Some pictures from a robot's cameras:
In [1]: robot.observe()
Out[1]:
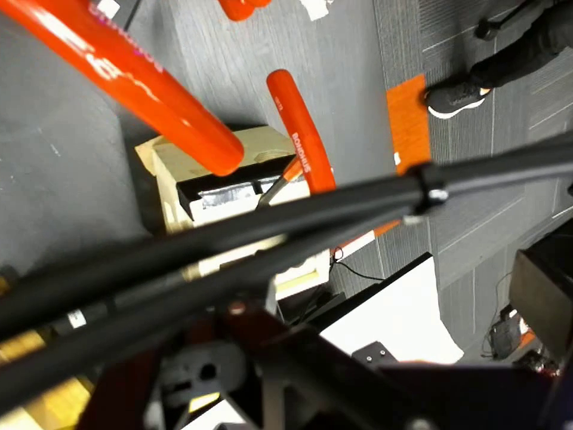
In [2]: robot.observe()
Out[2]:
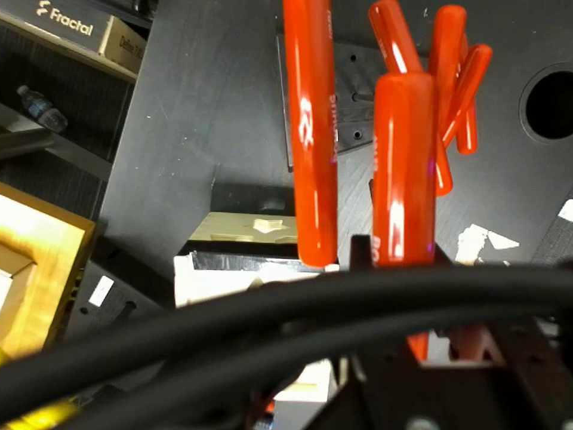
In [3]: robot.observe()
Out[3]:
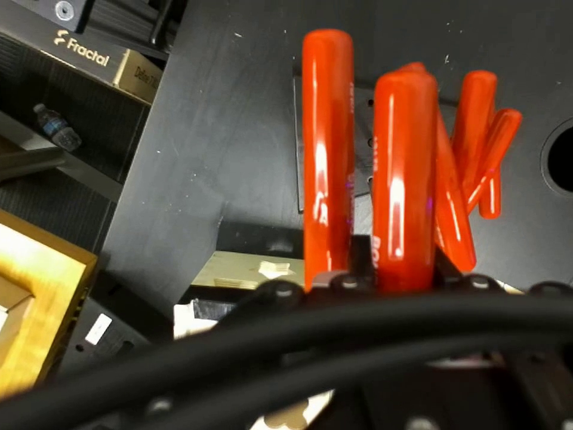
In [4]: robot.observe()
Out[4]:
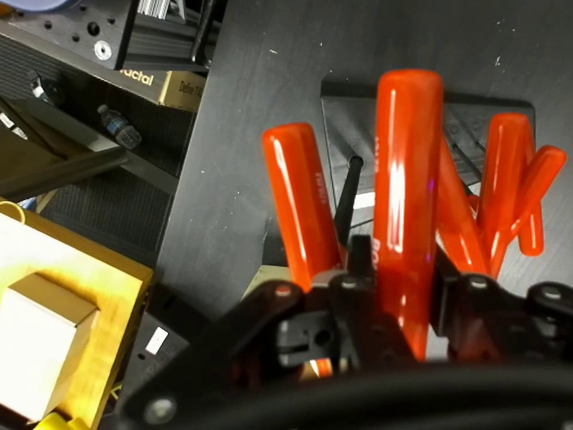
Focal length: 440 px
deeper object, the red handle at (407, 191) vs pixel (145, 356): pixel (145, 356)
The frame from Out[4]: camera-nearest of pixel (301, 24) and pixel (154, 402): pixel (154, 402)
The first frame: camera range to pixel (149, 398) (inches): 3
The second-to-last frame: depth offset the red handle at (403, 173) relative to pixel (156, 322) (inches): -15
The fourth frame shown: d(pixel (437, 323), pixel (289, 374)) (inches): 2
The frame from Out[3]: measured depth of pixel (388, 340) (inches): 4
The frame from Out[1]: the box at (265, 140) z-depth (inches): 19
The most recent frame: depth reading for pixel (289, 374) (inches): 5
